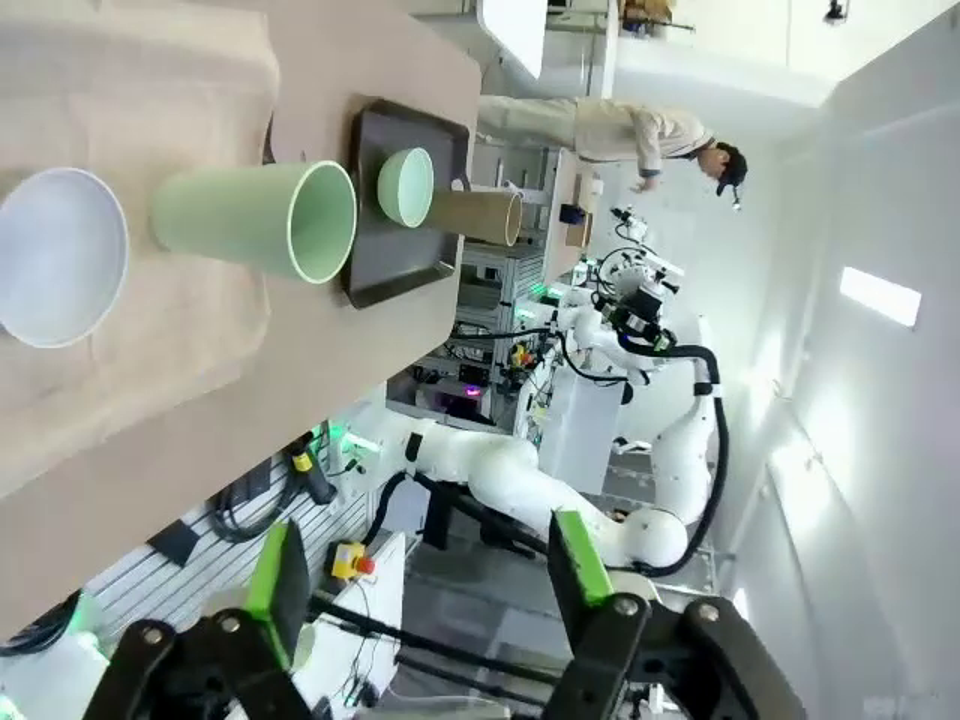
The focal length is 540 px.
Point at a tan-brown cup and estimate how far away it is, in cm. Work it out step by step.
Pixel: (477, 213)
Opposite edges: (470, 237), (482, 190)
Apparent size = √((482 − 470)² + (237 − 190)²) = 49 px
True size ≈ 7.8 cm
Depth = focal length × true size ÷ apparent size = 540 × 7.8 ÷ 49 = 86.0 cm
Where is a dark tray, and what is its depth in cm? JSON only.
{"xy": [375, 263], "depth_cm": 79.2}
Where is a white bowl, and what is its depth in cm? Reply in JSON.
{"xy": [59, 254], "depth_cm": 29.8}
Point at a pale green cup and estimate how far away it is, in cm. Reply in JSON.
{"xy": [257, 219], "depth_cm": 34.0}
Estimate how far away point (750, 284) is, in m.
4.69
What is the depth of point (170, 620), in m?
0.67
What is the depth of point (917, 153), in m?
1.96
